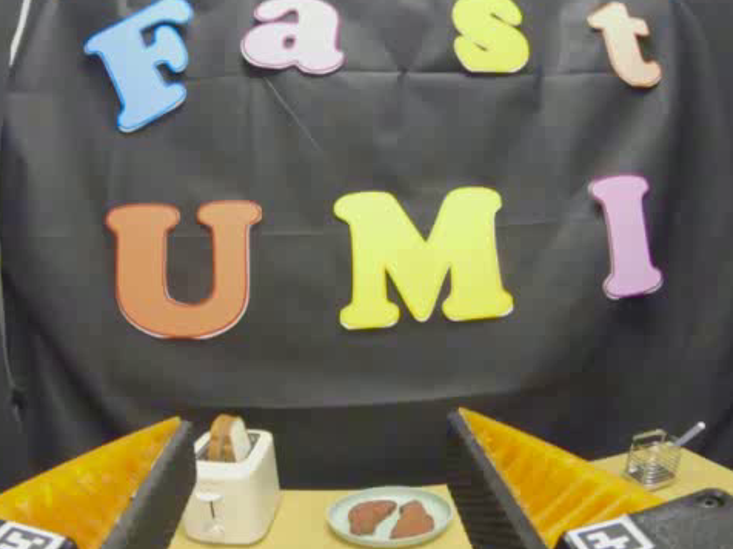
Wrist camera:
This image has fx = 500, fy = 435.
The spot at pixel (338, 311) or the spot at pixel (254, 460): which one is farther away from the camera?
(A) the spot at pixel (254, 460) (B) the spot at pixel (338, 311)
(B)
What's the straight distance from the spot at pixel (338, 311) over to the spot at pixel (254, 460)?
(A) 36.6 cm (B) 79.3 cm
(A)
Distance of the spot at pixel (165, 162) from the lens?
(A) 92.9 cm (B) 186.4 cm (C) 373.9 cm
(A)
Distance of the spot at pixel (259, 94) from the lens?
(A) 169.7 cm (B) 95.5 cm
(B)
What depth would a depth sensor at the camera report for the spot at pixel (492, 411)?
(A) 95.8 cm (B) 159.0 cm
(A)
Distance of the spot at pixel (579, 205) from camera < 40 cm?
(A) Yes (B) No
(B)
